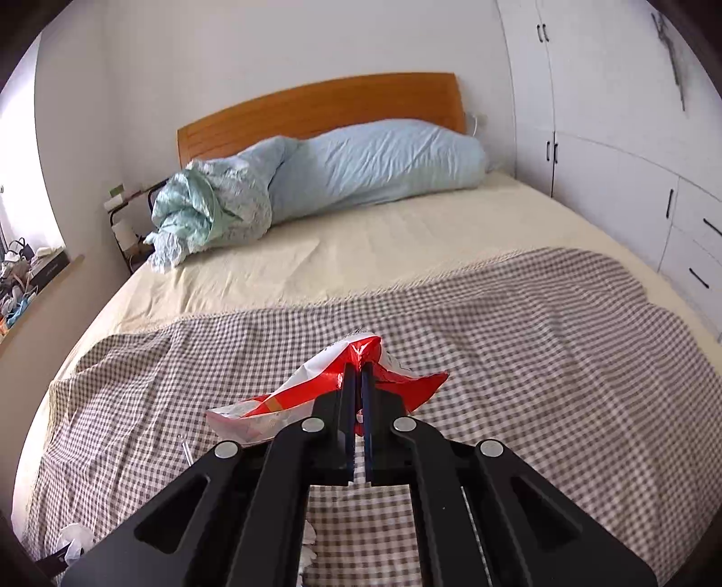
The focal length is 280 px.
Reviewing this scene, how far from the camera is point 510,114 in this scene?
1347mm

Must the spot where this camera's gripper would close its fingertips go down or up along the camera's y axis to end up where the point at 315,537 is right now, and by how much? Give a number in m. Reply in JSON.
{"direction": "down", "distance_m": 0.207}

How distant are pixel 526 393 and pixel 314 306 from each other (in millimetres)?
391

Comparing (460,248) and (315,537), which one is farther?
(460,248)

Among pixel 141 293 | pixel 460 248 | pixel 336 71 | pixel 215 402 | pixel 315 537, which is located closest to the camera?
pixel 315 537

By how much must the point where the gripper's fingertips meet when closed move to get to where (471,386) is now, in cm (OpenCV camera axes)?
(14.5, 7.7, 20.0)

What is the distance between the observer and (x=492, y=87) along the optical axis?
4.084 ft

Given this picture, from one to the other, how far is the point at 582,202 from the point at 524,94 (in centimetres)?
80.4

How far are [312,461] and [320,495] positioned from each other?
0.809 feet

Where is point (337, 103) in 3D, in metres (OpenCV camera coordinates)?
(-0.117, -1.081, 1.251)

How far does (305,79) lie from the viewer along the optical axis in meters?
1.21

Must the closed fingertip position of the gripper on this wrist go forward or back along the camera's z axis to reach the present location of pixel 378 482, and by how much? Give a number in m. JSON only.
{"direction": "back", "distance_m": 0.063}

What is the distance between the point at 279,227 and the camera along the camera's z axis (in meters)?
0.95

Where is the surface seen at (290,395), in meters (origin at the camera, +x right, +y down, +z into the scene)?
(-0.035, 0.048, 0.132)

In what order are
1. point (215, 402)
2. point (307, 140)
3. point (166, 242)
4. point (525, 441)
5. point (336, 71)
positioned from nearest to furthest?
point (525, 441), point (215, 402), point (166, 242), point (307, 140), point (336, 71)

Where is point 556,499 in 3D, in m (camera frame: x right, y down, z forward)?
(0.050, 0.050, 0.043)

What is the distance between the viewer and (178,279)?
743 mm

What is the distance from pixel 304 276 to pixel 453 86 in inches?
59.08

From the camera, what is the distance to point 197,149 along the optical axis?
1291mm

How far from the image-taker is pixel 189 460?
27.0 cm

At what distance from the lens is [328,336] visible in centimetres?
45.5

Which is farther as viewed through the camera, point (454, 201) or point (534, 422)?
point (454, 201)

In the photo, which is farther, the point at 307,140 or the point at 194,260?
the point at 307,140

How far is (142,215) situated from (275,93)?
41.73 inches

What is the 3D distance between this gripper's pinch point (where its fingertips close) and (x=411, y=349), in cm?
28.2

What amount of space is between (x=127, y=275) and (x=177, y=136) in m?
0.96

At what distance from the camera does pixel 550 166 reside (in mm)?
1203
